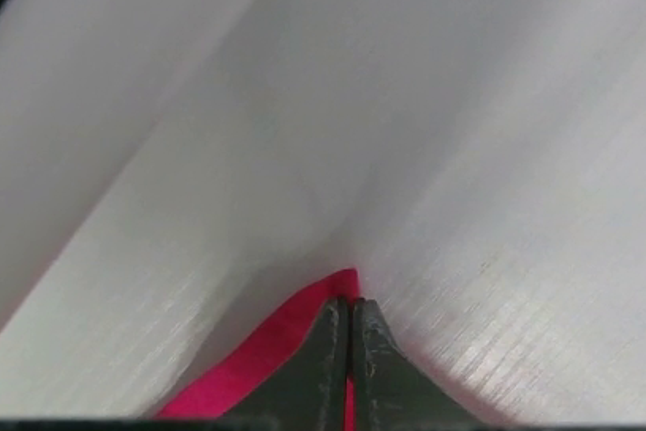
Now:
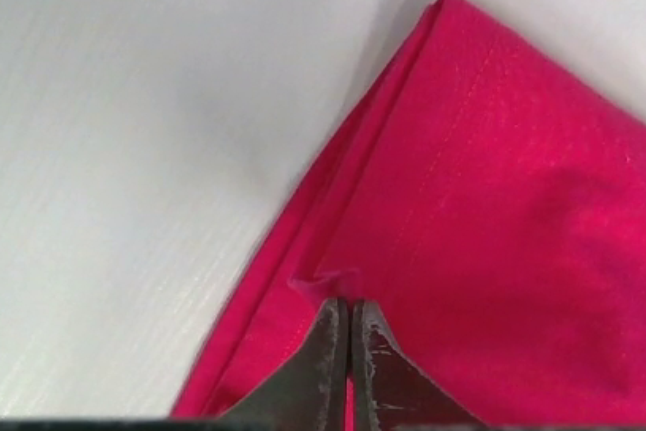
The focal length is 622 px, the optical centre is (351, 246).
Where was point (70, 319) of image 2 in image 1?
out of view
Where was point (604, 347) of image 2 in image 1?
out of view
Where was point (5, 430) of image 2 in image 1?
on the gripper
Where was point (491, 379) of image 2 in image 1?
out of view
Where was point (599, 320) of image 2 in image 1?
out of view
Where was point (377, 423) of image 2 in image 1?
on the gripper
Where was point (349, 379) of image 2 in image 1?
on the gripper
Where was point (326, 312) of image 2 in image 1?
on the gripper
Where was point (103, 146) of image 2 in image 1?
out of view
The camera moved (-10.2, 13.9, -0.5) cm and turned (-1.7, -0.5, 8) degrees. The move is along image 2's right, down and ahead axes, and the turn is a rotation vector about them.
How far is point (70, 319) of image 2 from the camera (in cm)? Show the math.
Same point in image 1: out of view, so can't triangulate
Depth ~ 19.7 cm
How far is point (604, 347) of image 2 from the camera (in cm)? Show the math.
Same point in image 1: out of view, so can't triangulate
Depth ~ 19.5 cm
